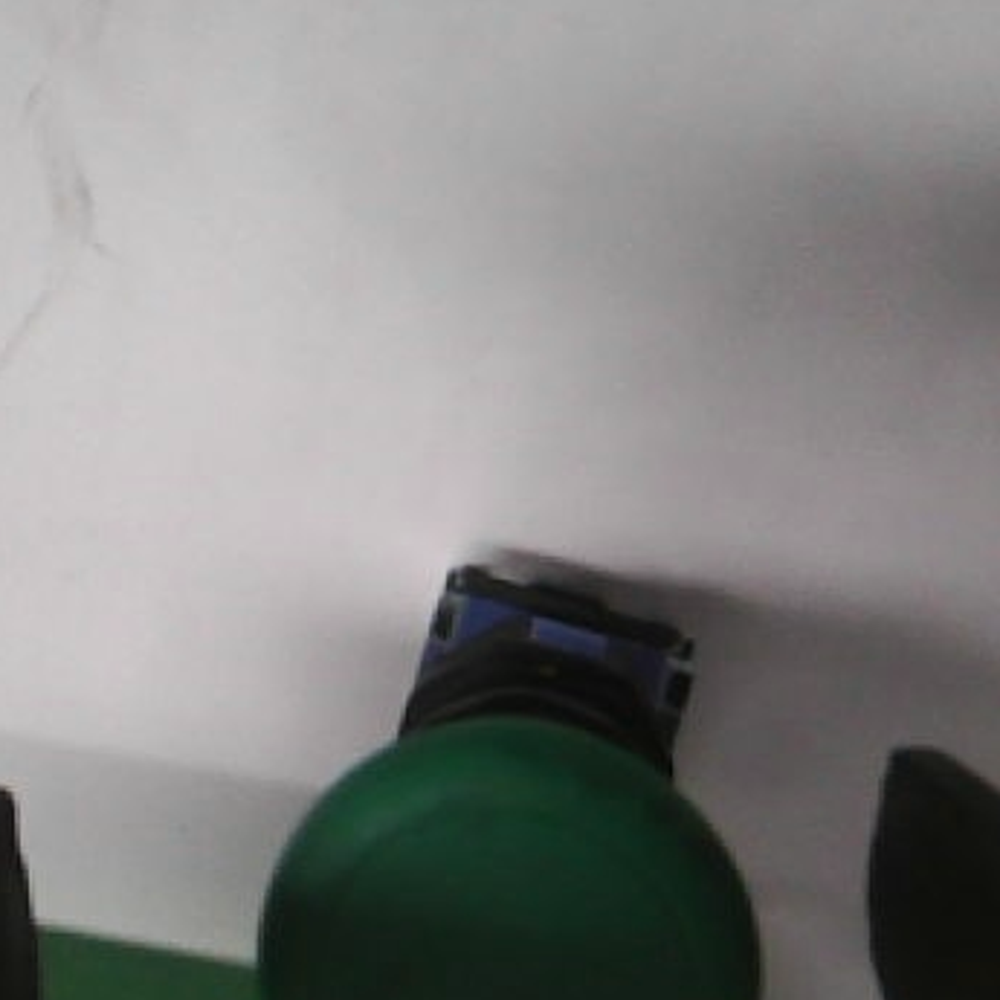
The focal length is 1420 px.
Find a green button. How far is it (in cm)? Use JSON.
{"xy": [514, 963], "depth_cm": 10.9}
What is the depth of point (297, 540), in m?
0.186
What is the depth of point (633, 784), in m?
0.109
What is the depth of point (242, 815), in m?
0.188
